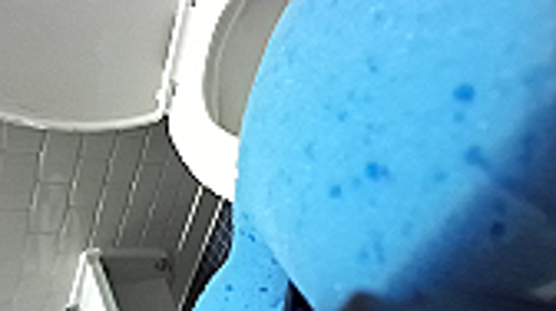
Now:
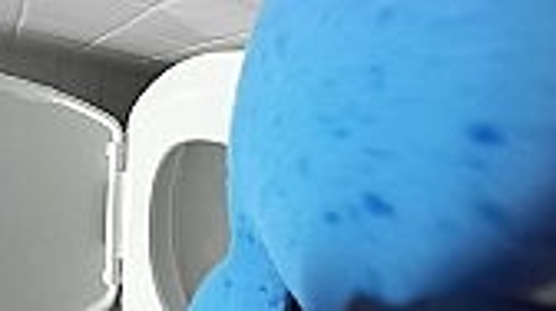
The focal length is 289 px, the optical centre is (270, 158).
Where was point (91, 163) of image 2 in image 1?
[167, 8]
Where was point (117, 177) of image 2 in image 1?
[187, 25]
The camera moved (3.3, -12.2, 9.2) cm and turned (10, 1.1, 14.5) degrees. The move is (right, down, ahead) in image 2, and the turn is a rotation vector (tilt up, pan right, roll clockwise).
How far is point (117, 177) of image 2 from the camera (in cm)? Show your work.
In image 1: (187, 25)
Lens distortion: small
With the camera's turn undone = (187, 25) rotated by (-10, -1.1, -14.5) degrees = (163, 105)
Disparity in y = 105 − 177 = -72 px
Pixels from centre = 105 − 158 = -53 px
Depth = (focal length × move down − pixels from centre × move ahead) / disparity = (289 × (-12.2) − (-53) × 9.2) / (-72) = (-3525.8 − (-487.6)) / (-72) = -3038.2 / (-72) = 42.2 cm
